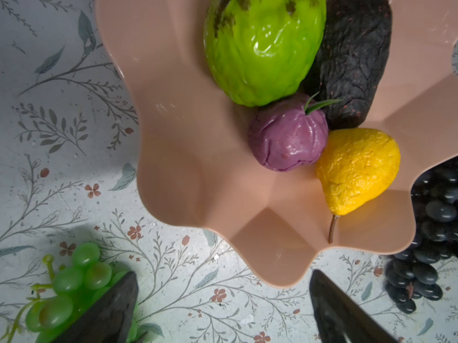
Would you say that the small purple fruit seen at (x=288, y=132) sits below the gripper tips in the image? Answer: No.
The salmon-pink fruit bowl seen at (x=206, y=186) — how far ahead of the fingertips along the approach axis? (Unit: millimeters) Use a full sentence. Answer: The approach-axis offset between the TCP and the salmon-pink fruit bowl seen at (x=206, y=186) is 60 millimetres.
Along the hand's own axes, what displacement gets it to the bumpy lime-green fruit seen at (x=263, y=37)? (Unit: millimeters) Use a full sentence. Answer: My fingers reach the bumpy lime-green fruit seen at (x=263, y=37) once I move 21 millimetres to the right, 101 millimetres up and 54 millimetres forward.
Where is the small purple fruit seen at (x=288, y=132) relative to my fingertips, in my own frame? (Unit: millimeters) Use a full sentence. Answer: To land the fingertips on the small purple fruit seen at (x=288, y=132), translate the gripper 44 millimetres to the right, 52 millimetres up and 62 millimetres forward.
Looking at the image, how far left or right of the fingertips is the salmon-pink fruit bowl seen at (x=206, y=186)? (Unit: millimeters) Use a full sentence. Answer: Compared with the fingertips, the salmon-pink fruit bowl seen at (x=206, y=186) sits off to the side by 12 millimetres to the left.
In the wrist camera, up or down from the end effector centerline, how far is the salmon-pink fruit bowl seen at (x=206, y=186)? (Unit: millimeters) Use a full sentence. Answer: The vertical component of the salmon-pink fruit bowl seen at (x=206, y=186)'s offset from the gripper axis, in the wrist image, is 14 millimetres up.
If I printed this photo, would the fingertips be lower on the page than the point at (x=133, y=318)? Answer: No.
